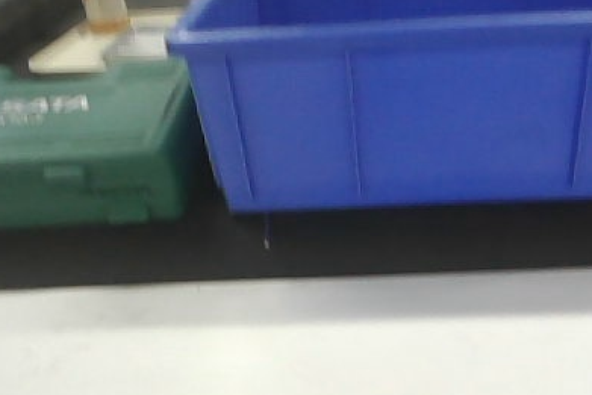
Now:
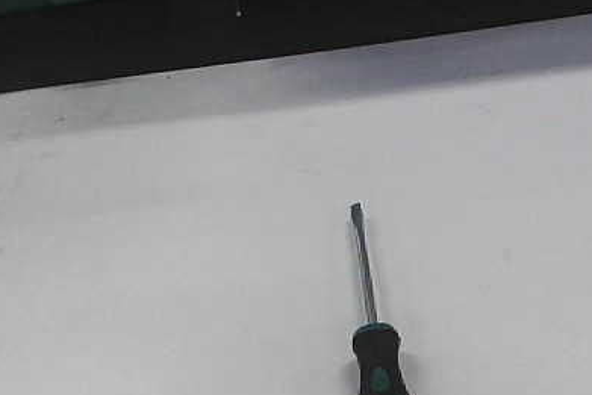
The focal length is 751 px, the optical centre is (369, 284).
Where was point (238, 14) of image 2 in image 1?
[266, 242]
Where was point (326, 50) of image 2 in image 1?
[337, 277]
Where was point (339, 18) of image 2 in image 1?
[351, 253]
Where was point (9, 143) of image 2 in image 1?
[50, 333]
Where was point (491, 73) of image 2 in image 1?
[476, 309]
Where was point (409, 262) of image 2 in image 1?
out of view
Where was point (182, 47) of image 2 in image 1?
[214, 264]
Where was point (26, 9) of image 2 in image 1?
[85, 223]
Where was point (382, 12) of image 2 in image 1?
[387, 251]
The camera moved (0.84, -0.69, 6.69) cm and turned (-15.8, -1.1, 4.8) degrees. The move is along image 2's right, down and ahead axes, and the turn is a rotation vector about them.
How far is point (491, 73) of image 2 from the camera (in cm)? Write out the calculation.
Match in image 1: (476, 309)
Lens distortion: small
With the camera's turn undone = (476, 309) rotated by (15.8, 1.1, -4.8) degrees = (487, 88)
Shift in y = 88 - 73 = 15 px
Pixels from centre = 88 - 284 = -196 px
Depth = (focal length × move down - pixels from centre × move ahead) / shift = (751 × (-0.69) - (-196) × 6.69) / 15 = (-518.19 - (-1311.24)) / 15 = 793.05 / 15 = 52.9 cm
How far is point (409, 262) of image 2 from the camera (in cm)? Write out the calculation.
Match in image 1: out of view, so can't triangulate
Depth ≈ 43.3 cm
